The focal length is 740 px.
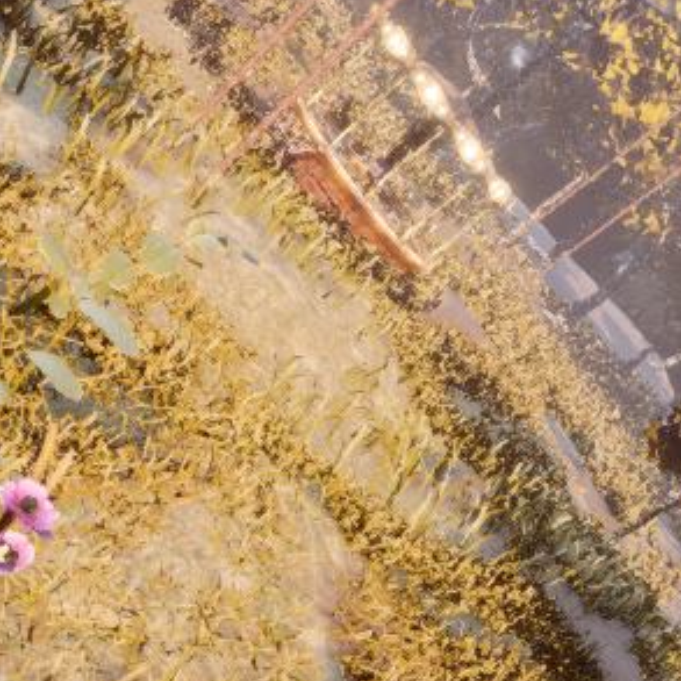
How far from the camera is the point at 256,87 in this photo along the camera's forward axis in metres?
30.3

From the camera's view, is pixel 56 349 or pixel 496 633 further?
pixel 496 633

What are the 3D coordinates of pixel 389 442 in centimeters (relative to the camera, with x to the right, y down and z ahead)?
(102, 217, 1512)

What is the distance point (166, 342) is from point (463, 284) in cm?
2784

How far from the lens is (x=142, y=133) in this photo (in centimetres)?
1518

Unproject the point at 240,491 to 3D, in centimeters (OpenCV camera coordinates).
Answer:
(-103, 159, 758)

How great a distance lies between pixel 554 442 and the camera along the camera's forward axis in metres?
27.4

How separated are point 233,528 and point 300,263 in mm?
10454

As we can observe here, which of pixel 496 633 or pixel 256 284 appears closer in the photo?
pixel 496 633

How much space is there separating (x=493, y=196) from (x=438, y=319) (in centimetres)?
536

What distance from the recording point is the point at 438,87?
24.3 metres

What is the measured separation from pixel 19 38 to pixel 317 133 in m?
11.7

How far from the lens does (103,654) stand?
5.09 m

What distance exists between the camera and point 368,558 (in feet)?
29.5

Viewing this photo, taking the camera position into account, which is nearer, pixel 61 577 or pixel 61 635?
pixel 61 635

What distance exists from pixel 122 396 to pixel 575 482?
74.7 feet

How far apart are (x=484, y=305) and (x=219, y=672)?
101 ft

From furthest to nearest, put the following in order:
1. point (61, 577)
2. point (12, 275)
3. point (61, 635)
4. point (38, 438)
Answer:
point (12, 275) > point (38, 438) > point (61, 577) > point (61, 635)

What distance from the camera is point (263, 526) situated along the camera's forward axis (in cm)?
744

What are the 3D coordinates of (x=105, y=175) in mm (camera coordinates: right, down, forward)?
(-3654, -2428, 12640)

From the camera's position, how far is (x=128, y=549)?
6.08 m

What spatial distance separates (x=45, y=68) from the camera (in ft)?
48.4

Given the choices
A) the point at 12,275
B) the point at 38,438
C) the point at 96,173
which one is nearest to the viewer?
the point at 38,438
